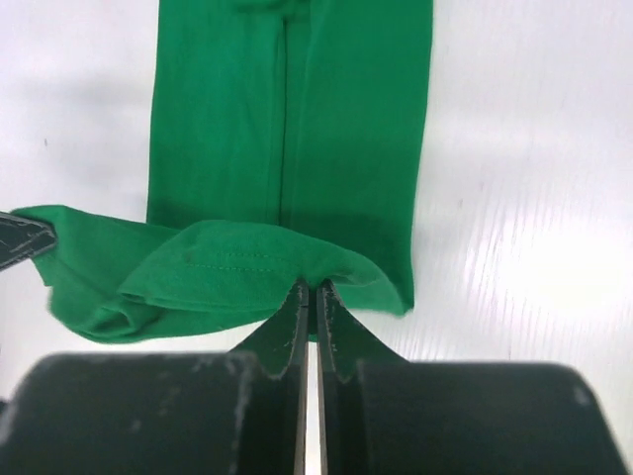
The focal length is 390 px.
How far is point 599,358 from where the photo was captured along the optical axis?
24.4cm

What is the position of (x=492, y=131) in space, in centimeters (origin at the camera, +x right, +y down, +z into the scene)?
(11.9, -7.5, 26.1)

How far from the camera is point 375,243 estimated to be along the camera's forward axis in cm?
27.2

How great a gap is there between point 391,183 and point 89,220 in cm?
19.1

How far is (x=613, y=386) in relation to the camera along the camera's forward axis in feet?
0.793

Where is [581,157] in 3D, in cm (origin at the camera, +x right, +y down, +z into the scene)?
(17.0, -5.4, 24.7)

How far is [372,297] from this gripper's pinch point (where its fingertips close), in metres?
0.120

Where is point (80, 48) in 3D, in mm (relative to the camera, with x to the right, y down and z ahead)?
(-222, -181, 361)

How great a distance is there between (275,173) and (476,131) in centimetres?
14.6

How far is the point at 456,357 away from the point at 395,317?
5.0 cm

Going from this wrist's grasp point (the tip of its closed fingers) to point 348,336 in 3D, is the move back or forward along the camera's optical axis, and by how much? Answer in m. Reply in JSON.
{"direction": "back", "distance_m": 0.060}

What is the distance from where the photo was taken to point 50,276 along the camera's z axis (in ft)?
0.697

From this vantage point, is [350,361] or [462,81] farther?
[462,81]

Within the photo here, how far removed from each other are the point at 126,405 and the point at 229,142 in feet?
0.964

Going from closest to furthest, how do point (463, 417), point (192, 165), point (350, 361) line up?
point (463, 417) < point (350, 361) < point (192, 165)

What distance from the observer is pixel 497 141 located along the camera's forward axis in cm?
26.0

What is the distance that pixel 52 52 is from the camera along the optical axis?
1.216 ft

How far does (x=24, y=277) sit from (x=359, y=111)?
0.364m

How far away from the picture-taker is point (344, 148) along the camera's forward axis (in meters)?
0.276

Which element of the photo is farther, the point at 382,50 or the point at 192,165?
the point at 192,165

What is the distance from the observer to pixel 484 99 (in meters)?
0.263

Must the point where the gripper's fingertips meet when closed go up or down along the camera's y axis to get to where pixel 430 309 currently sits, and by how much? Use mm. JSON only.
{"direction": "down", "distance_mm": 30}

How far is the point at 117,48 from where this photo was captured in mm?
349

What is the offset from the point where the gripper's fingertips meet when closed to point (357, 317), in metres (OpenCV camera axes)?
(0.031, 0.038, 0.135)

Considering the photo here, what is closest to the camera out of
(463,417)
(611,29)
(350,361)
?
(463,417)

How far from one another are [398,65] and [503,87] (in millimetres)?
73
